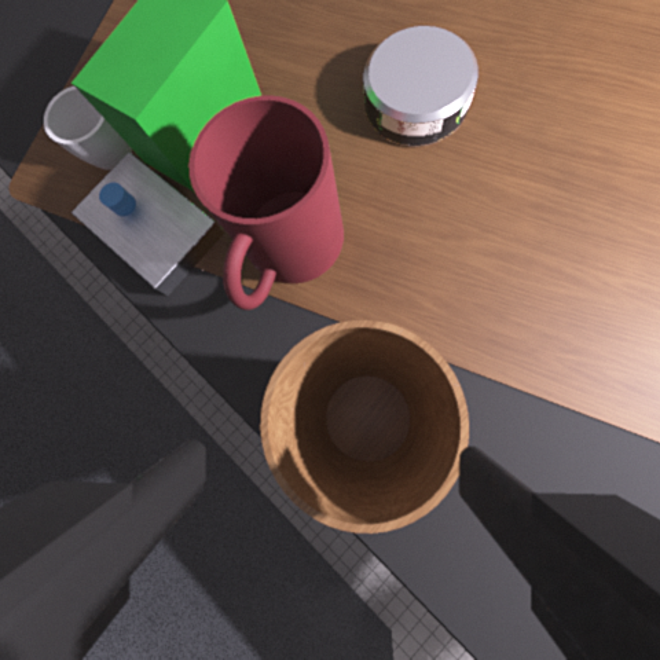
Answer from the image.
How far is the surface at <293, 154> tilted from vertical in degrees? roughly 0°
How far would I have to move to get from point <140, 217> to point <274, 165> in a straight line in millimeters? roughly 117 millimeters
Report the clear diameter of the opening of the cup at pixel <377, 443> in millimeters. roughly 80 millimeters
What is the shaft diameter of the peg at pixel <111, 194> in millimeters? roughly 20 millimeters
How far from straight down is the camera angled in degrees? roughly 13°
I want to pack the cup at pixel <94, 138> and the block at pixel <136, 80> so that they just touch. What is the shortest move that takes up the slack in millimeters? roughly 7 millimeters
